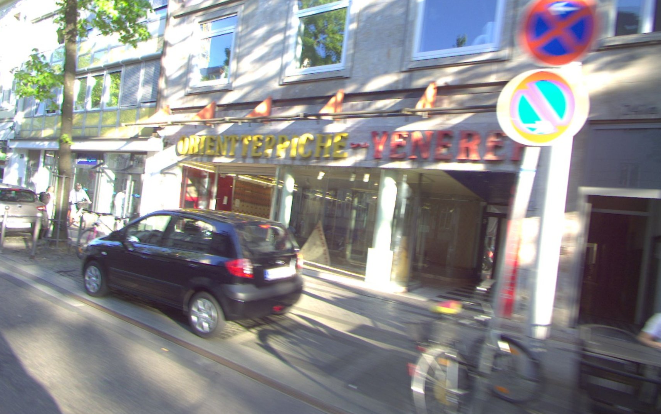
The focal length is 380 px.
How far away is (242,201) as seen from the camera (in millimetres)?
15663

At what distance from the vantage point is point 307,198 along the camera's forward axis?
19655 mm

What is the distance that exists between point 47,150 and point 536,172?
20413mm

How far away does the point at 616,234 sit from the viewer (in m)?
13.4

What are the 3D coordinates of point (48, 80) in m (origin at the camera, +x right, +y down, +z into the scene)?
(-6.25, -2.68, 8.45)

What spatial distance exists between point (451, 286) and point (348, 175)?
14.2ft

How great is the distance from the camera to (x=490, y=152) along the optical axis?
7.59 metres

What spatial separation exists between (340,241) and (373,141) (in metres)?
12.2

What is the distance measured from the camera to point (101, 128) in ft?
50.9

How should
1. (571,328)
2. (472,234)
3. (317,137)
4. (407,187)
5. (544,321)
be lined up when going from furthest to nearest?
(472,234) > (407,187) > (317,137) > (571,328) > (544,321)

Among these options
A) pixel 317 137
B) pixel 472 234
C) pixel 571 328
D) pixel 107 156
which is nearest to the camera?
pixel 571 328

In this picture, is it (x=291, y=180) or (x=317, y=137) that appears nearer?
(x=317, y=137)

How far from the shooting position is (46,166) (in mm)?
18428

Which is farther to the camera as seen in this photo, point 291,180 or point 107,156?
point 107,156

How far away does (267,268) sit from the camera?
483 centimetres

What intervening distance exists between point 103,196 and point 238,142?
8174mm

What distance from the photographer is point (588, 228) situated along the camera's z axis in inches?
273

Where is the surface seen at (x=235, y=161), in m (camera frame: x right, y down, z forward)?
(-2.81, -1.31, 11.34)

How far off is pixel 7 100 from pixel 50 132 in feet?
22.2

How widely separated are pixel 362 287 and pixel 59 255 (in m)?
6.97

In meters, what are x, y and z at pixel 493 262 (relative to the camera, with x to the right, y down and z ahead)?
(5.47, 1.82, 12.79)

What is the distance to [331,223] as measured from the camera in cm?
2231

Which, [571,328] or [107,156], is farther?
[107,156]
